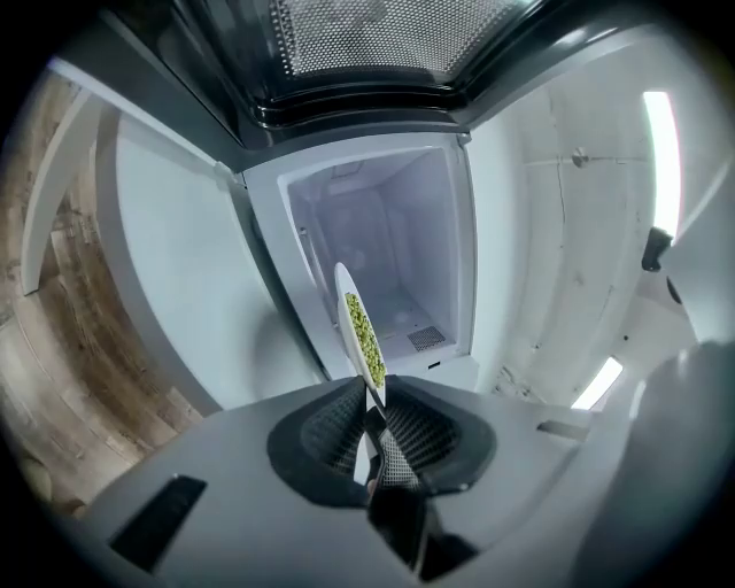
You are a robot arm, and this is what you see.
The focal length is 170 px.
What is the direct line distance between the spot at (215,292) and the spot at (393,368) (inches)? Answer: 9.9in
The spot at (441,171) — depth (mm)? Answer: 166mm
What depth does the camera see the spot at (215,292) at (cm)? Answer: 9.0cm
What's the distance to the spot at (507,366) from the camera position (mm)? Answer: 2428mm
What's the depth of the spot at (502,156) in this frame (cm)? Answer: 118.6cm
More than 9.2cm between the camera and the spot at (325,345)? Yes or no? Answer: Yes
